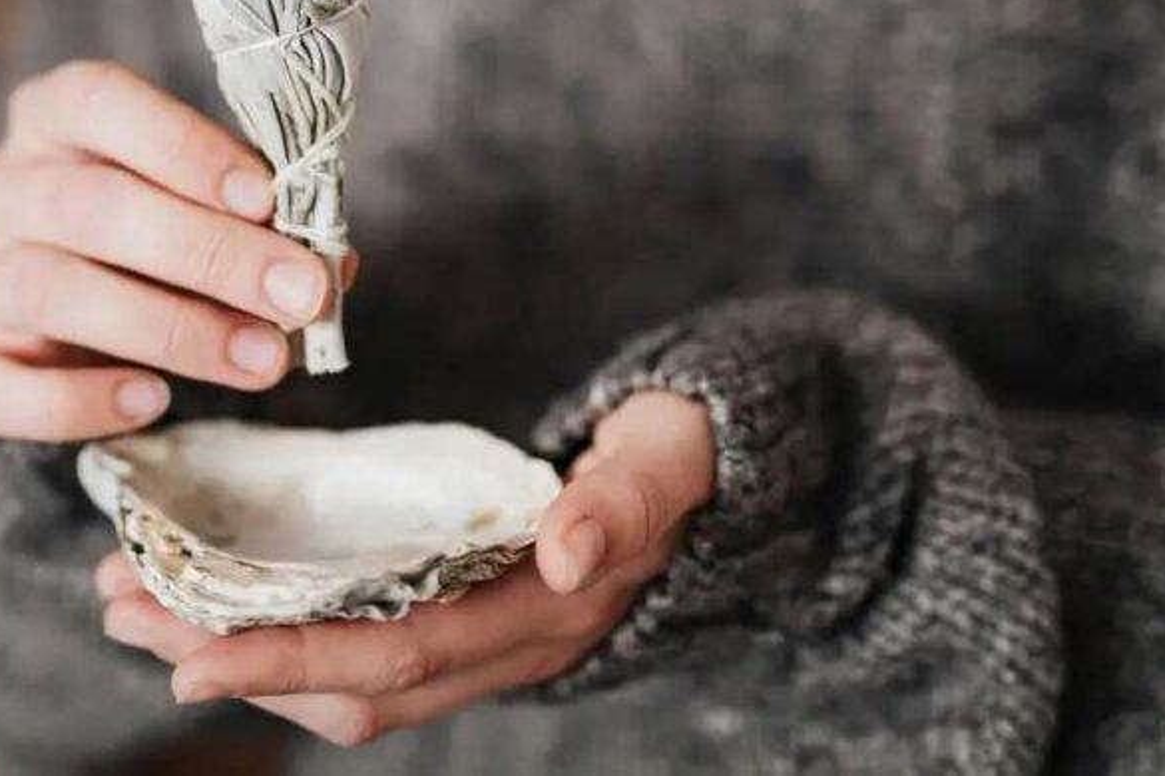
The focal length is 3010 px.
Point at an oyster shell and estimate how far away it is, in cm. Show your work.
Pixel: (315, 518)
Endpoints: (112, 518), (540, 514)
Size in pixels = sqrt((540 - 112)^2 + (518 - 514)^2) = 428 px
Physical size: about 9.1 cm
Depth = focal length * physical size / size in pixels = 3010 * 9.1 / 428 = 64.0 cm
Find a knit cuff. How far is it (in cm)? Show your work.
Pixel: (747, 482)
Endpoints: (622, 679), (759, 303)
Size in pixels = sqrt((759 - 622)^2 + (679 - 303)^2) = 400 px
Physical size: about 8.4 cm
Depth = focal length * physical size / size in pixels = 3010 * 8.4 / 400 = 63.2 cm
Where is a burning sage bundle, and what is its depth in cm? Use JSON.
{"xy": [287, 34], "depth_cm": 60.9}
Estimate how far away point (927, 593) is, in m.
0.637
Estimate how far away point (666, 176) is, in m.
0.791
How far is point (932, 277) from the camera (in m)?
0.758
